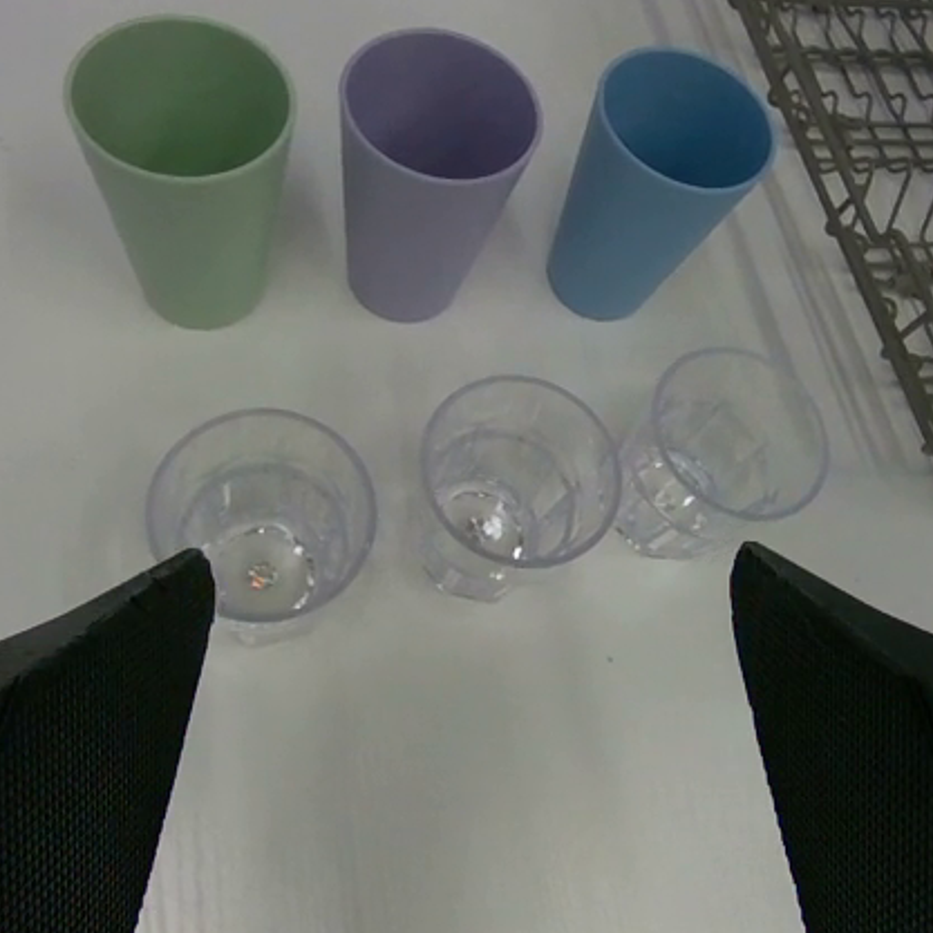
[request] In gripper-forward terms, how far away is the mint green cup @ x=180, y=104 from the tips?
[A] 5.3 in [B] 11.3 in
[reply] B
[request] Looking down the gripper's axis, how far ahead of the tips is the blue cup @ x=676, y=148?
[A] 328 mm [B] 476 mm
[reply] A
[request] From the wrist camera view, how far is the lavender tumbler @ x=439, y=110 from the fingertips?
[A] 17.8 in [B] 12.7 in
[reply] B
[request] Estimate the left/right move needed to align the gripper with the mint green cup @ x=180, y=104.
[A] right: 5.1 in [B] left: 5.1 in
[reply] B
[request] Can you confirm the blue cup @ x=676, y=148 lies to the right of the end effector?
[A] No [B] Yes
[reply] B
